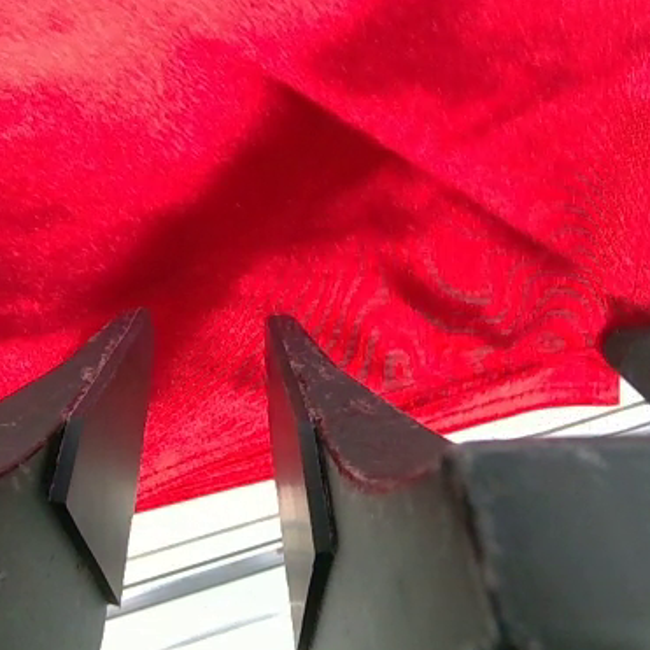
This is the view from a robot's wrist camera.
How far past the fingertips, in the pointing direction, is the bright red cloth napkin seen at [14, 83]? Something like 1.6 inches.
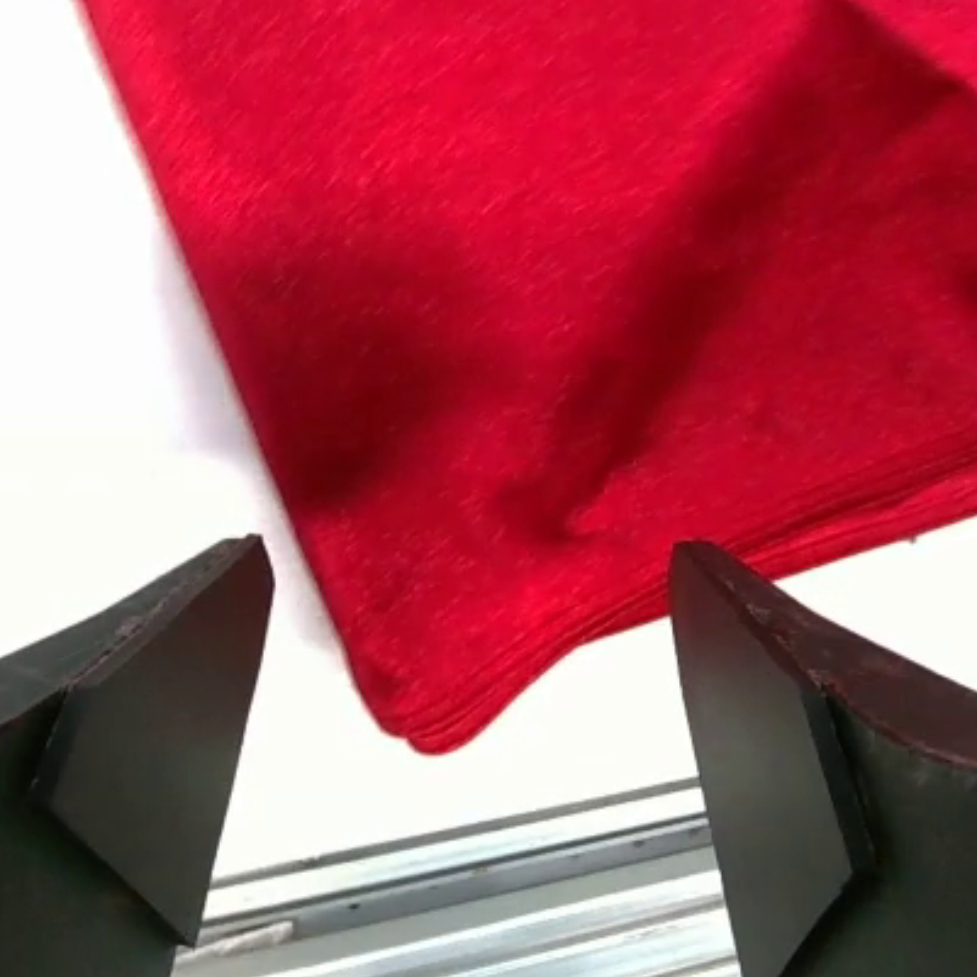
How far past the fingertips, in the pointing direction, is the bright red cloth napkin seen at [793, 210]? Something like 2.9 inches.
